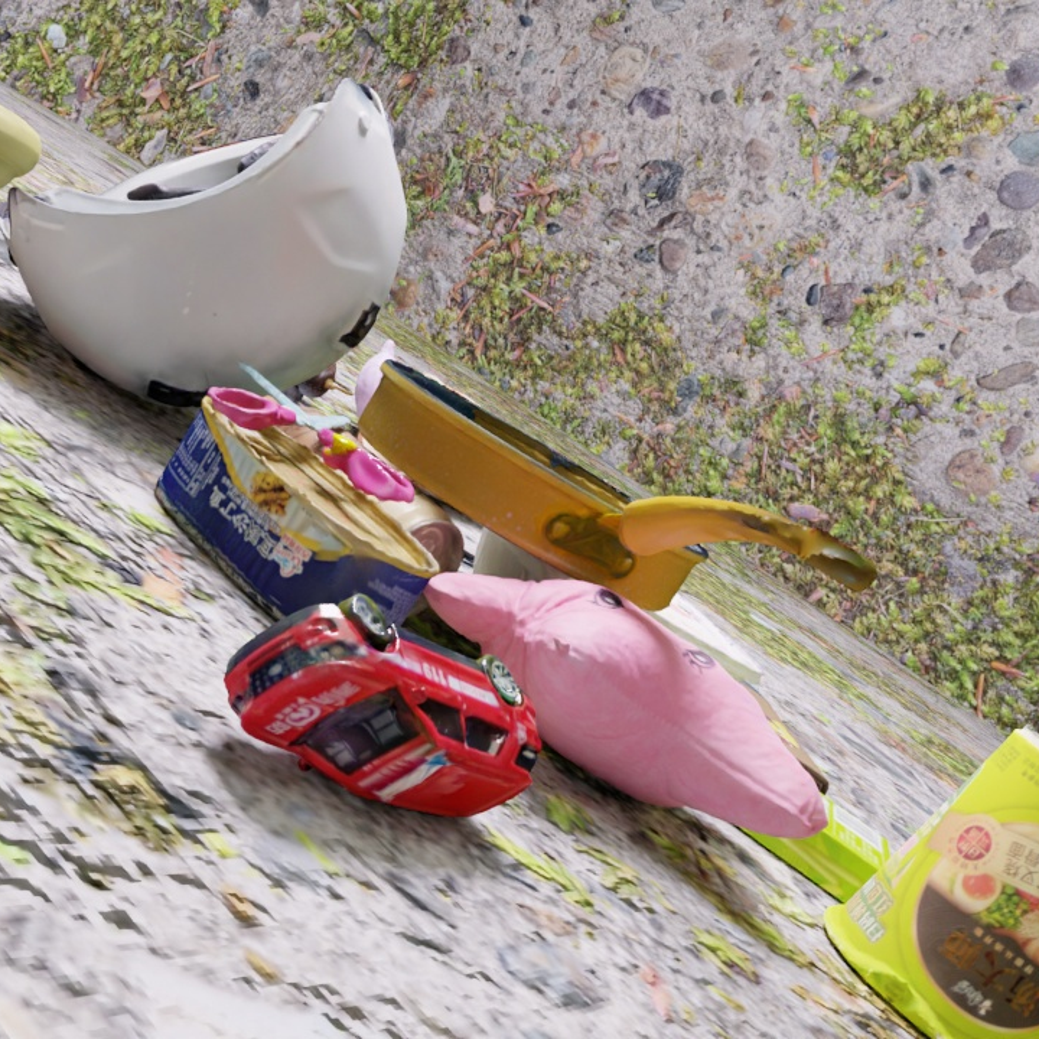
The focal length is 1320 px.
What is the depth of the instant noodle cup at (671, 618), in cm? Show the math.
Edges: (475, 548), (757, 664)
Physical span ≈ 18.4 cm
Span in pixels = √((757 − 475)² + (664 − 548)²) = 305 px
Distance = focal length × physical span / span in pixels = 1320 × 18.4 / 305 = 79.6 cm
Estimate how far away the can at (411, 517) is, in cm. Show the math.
Edges: (304, 427), (414, 615)
Physical span ≈ 10.7 cm
Span in pixels = √((414 − 304)² + (615 − 427)²) = 218 px
Distance = focal length × physical span / span in pixels = 1320 × 10.7 / 218 = 64.8 cm
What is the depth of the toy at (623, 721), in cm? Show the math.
Edges: (440, 574), (819, 831)
Physical span ≈ 20.0 cm
Span in pixels = √((819 − 440)² + (831 − 574)²) = 458 px
Distance = focal length × physical span / span in pixels = 1320 × 20.0 / 458 = 57.6 cm
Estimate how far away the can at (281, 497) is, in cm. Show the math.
Edges: (173, 452), (418, 598)
Physical span ≈ 12.4 cm
Span in pixels = √((418 − 173)² + (598 − 452)²) = 285 px
Distance = focal length × physical span / span in pixels = 1320 × 12.4 / 285 = 57.4 cm
